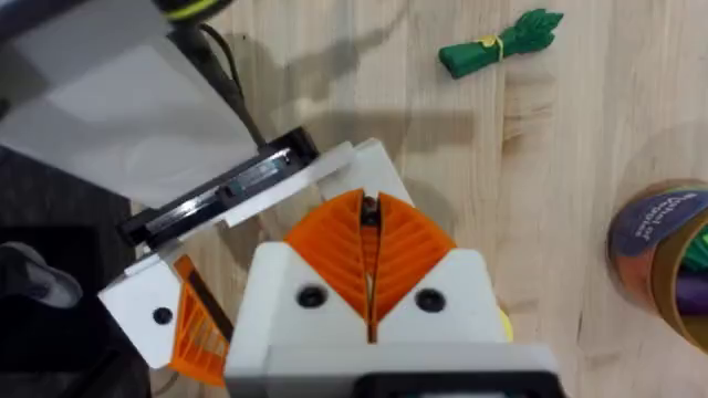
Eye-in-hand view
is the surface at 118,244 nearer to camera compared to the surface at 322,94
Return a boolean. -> False
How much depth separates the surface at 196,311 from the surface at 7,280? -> Approximately 91.6 centimetres
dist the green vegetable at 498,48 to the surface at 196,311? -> Approximately 31.4 centimetres
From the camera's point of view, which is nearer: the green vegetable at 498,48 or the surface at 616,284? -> The green vegetable at 498,48
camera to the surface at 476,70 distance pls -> Approximately 36.7 centimetres
